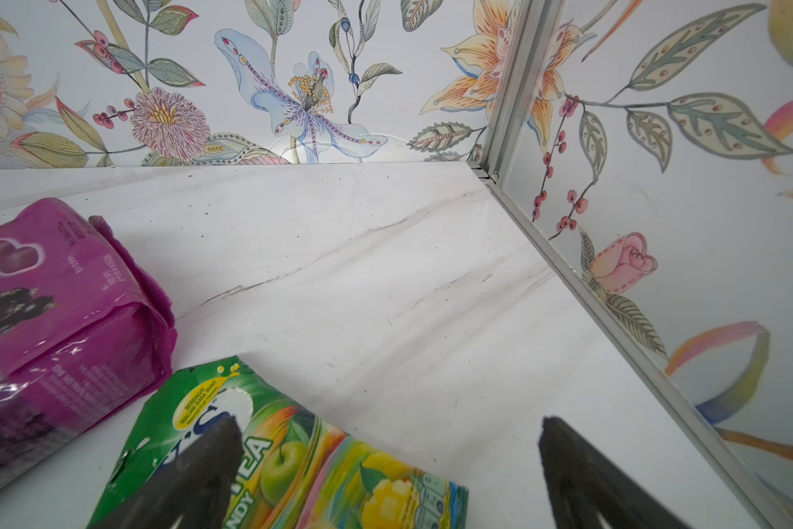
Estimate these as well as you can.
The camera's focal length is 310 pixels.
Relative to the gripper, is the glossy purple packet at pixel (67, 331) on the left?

Yes

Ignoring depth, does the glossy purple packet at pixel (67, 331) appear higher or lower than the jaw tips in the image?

Higher

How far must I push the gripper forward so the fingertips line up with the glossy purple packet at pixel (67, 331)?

About 54 millimeters

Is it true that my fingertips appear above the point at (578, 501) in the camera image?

Yes

